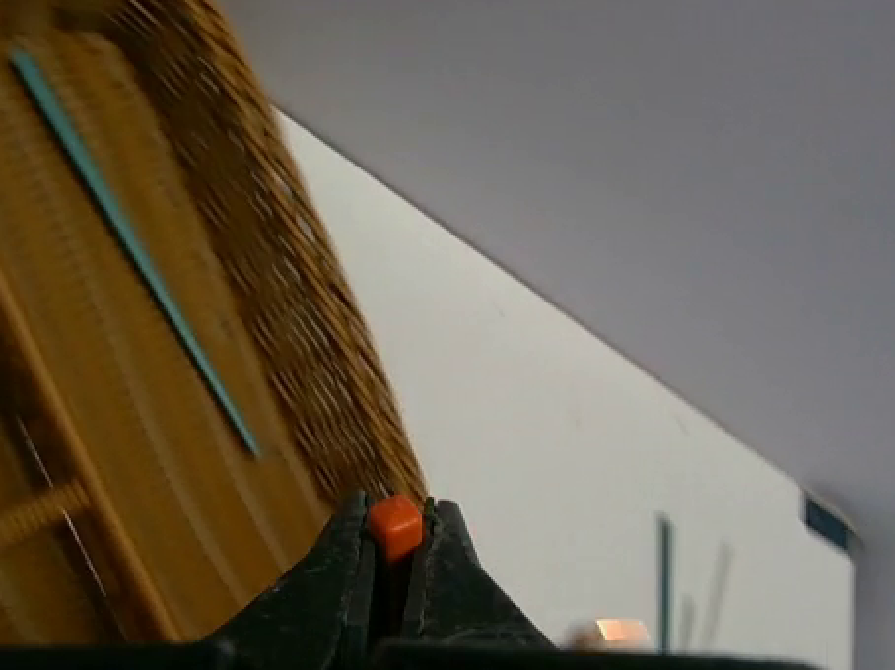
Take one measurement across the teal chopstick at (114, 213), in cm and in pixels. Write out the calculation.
Real size: about 18.9 cm
Edge pixels: (16, 50), (258, 453)
Apparent size = sqrt((258 - 16)^2 + (453 - 50)^2) = 470 px
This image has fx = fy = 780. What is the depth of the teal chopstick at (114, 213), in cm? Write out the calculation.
Distance from the camera = focal length * real size / apparent size = 780 * 18.9 / 470 = 31.4 cm
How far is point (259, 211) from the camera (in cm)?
33.2
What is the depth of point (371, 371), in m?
0.337
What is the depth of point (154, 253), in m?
0.333
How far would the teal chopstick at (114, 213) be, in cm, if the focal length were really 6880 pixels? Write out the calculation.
Distance from the camera = focal length * real size / apparent size = 6880 * 18.9 / 470 = 276.7 cm
